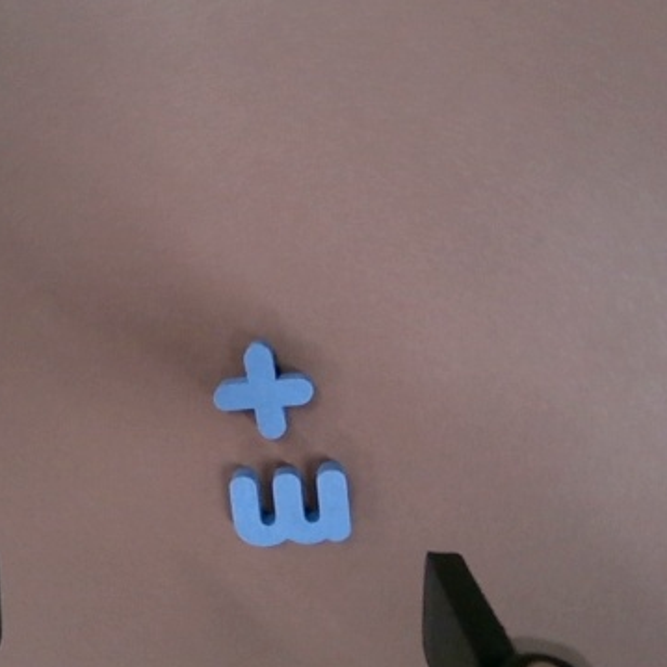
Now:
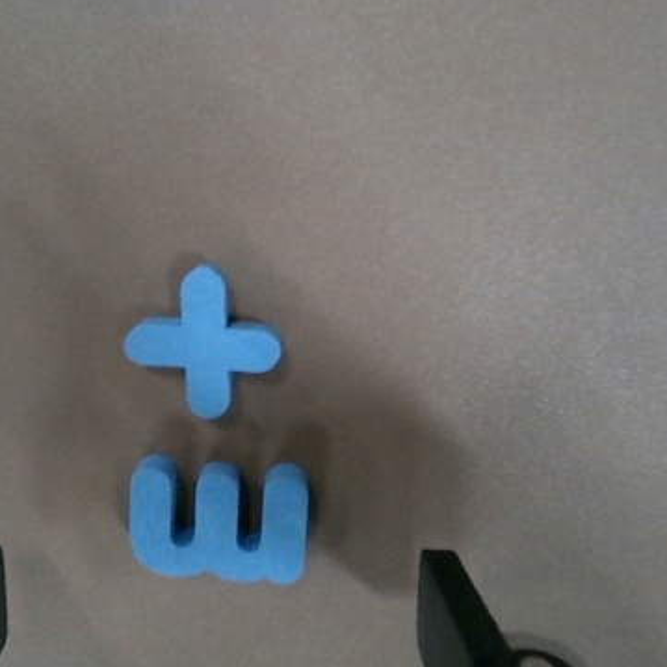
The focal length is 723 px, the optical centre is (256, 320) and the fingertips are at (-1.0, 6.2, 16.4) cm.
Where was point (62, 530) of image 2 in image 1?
[187, 525]
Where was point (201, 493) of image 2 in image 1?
[276, 488]
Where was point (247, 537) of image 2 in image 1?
[310, 513]
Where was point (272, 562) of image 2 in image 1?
[328, 527]
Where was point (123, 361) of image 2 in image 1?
[213, 409]
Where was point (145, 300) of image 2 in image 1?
[222, 369]
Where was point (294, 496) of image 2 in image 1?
[337, 483]
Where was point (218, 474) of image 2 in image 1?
[285, 475]
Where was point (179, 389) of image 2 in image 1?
[252, 422]
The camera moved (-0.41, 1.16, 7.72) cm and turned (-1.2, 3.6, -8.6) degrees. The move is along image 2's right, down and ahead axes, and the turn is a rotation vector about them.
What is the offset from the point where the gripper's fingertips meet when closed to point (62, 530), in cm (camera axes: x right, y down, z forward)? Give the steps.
In image 1: (187, 525)
Lens distortion: small
With the camera's turn undone = (187, 525) rotated by (1.2, -3.6, 8.6) degrees = (113, 495)
Shift in x = 113 − 62 = 51 px
Pixels from centre = 113 − 256 = -143 px
Depth = (focal length × move right − pixels from centre × move ahead) ÷ shift = (723 × (-0.41) − (-143) × 7.72) ÷ 51 = (-296.43 − (-1103.96)) ÷ 51 = 807.53 ÷ 51 = 15.8 cm
Right of the camera = (x − centre x) × depth ÷ focal length = (62 − 256) × 15.8 ÷ 723 = -4.2 cm
Down from the camera = (y − centre y) × depth ÷ focal length = (530 − 320) × 15.8 ÷ 723 = 4.6 cm
From the fingertips = (right, down, depth) − fingertips = (-4.2, 4.6, 15.8) − (-1.0, 6.2, 16.4) = (-3.2, -1.6, -0.6) cm
If I closed now, would that point be between the fingertips? maybe
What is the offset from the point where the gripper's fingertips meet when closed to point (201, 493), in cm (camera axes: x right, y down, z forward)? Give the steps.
In image 1: (276, 488)
Lens distortion: small
With the camera's turn undone = (276, 488) rotated by (1.2, -3.6, 8.6) degrees = (207, 470)
Shift in y = 470 − 493 = -23 px
Pixels from centre = 470 − 320 = 150 px
Depth = (focal length × move down − pixels from centre × move ahead) ÷ shift = (723 × 1.16 − 150 × 7.72) ÷ (-23) = (838.68 − 1158) ÷ (-23) = -319.32 ÷ (-23) = 13.9 cm
Right of the camera = (x − centre x) × depth ÷ focal length = (201 − 256) × 13.9 ÷ 723 = -1.1 cm
Down from the camera = (y − centre y) × depth ÷ focal length = (493 − 320) × 13.9 ÷ 723 = 3.3 cm
From the fingertips = (right, down, depth) − fingertips = (-1.1, 3.3, 13.9) − (-1.0, 6.2, 16.4) = (-0.1, -2.9, -2.5) cm
If I closed now, would that point be between the fingertips? no
